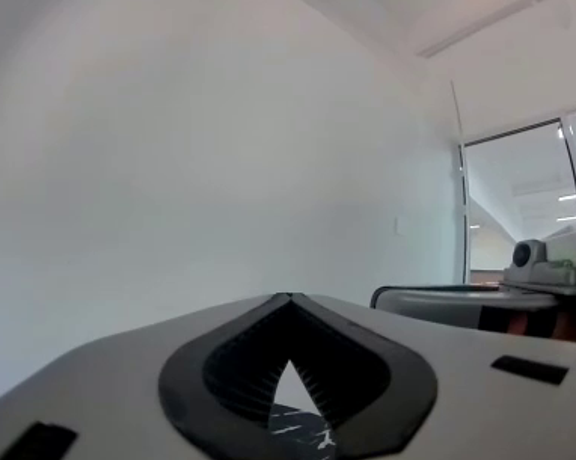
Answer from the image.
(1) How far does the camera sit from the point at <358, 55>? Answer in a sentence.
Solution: The distance between the lens and the point at <358, 55> is 108.5 centimeters.
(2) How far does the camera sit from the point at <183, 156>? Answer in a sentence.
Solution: The distance between the lens and the point at <183, 156> is 62.8 centimeters.
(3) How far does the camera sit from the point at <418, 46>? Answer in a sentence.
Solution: The distance between the lens and the point at <418, 46> is 166.9 centimeters.
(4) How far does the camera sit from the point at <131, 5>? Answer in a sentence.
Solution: The distance between the lens and the point at <131, 5> is 46.2 centimeters.
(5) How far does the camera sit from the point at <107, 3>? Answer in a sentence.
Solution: The distance between the lens and the point at <107, 3> is 41.5 centimeters.
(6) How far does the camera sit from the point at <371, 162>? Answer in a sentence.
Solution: The distance between the lens and the point at <371, 162> is 107.0 centimeters.
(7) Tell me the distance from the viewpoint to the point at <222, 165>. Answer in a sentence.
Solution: Seen from the camera, the point at <222, 165> lies at a depth of 69.4 centimeters.
